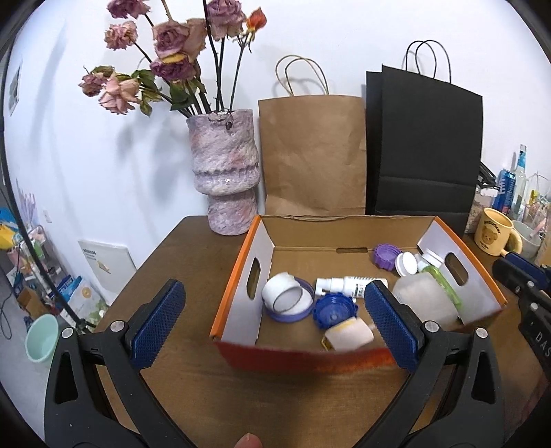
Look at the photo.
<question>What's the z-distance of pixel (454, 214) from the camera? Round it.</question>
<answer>Approximately 0.32m.</answer>
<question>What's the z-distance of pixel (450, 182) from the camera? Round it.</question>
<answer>Approximately 0.30m.</answer>
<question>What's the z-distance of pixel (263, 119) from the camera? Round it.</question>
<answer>Approximately 0.38m.</answer>
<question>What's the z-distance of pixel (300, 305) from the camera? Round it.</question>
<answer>Approximately 0.24m.</answer>
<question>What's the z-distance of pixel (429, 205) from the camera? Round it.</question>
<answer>Approximately 0.33m.</answer>
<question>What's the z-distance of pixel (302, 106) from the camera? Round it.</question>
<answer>Approximately 0.34m.</answer>
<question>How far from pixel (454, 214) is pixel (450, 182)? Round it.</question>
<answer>Approximately 0.07m.</answer>
